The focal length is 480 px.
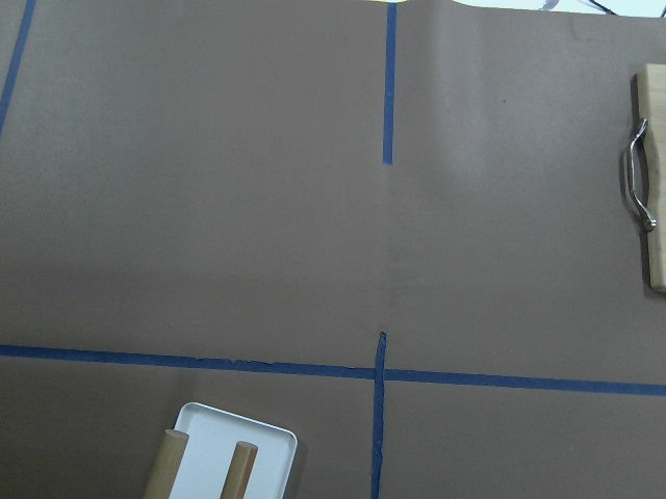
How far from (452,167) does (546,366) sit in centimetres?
20.8

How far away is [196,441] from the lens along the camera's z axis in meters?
0.42

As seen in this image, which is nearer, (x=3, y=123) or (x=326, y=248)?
(x=326, y=248)

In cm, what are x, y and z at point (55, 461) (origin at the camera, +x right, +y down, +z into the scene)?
(-24.1, 18.1, 41.7)

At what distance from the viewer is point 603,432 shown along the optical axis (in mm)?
424

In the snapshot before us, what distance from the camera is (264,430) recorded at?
16.67 inches

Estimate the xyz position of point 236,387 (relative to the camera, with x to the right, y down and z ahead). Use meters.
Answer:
(-0.087, 0.121, 0.433)

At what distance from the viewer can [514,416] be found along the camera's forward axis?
42.8 centimetres

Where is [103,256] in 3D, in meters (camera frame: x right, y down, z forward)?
(-0.219, 0.004, 0.462)

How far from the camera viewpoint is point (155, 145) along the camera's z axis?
1.608 feet

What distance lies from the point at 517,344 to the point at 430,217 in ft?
0.47

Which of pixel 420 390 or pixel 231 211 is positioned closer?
pixel 420 390

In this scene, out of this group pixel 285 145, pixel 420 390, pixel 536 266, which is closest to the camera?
pixel 420 390

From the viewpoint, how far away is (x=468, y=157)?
19.24 inches

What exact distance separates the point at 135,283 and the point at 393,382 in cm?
25.7

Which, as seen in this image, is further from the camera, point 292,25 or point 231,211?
point 292,25

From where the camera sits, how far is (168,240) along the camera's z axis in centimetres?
46.6

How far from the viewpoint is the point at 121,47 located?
20.40 inches

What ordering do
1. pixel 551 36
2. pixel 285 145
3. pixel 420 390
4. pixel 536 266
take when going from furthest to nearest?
1. pixel 551 36
2. pixel 285 145
3. pixel 536 266
4. pixel 420 390

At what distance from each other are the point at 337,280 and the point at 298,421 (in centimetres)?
13.1

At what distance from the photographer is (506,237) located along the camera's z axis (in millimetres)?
468

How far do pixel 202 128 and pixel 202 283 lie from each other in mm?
161

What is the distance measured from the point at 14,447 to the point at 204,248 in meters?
0.24
